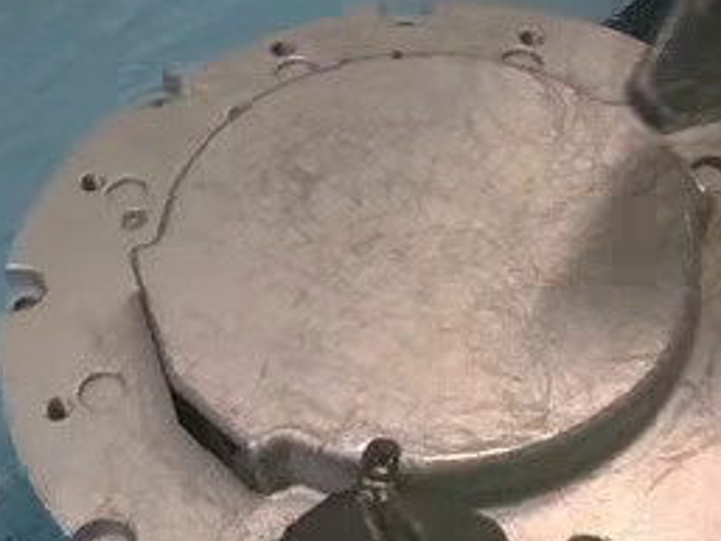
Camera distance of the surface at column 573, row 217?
12.6 centimetres
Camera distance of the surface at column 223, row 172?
13.3 centimetres
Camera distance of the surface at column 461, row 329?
11.6 centimetres
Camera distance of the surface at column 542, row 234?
12.5 centimetres
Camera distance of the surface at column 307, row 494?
10.9 centimetres
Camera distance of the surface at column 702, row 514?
11.1 centimetres
